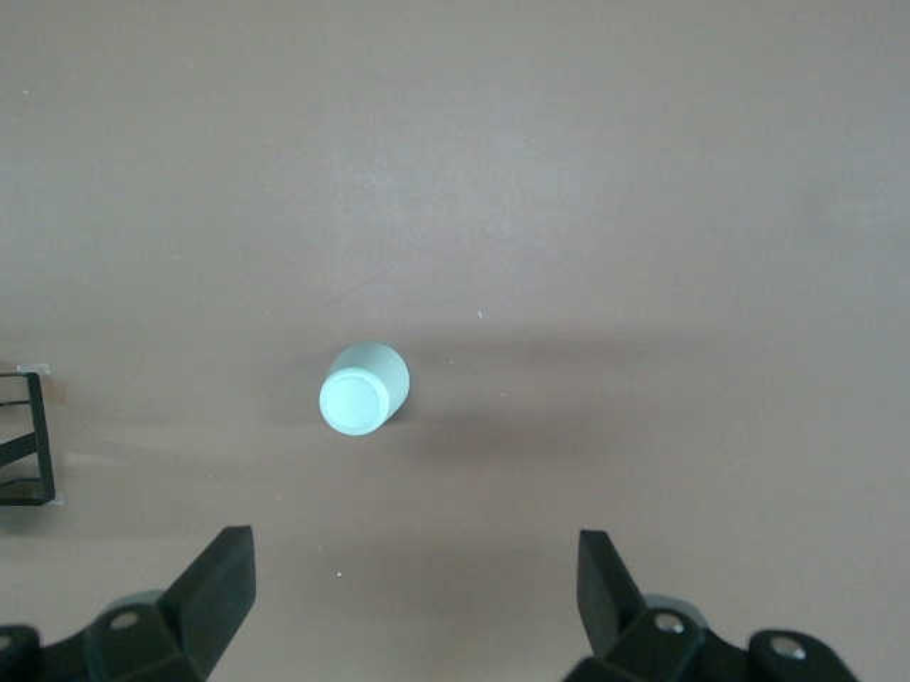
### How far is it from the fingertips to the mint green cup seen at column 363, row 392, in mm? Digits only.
279

